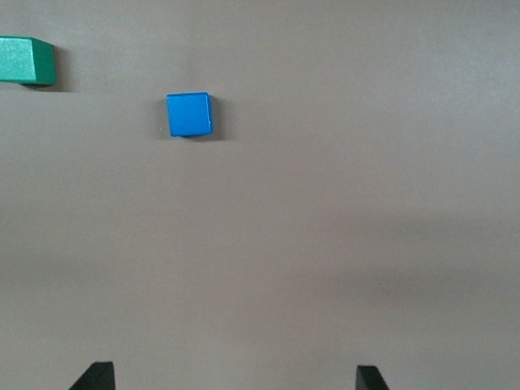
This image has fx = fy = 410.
Q1. Width across the blue block at pixel <190, 109>, please. Measure in cm.
A1. 5.0 cm

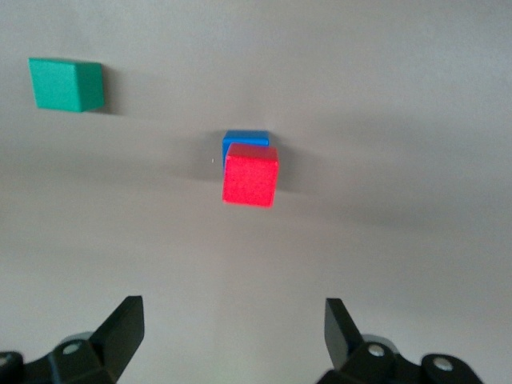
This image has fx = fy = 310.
Q2. Width across the red block at pixel <251, 170>, please. Measure in cm.
A2. 5.0 cm

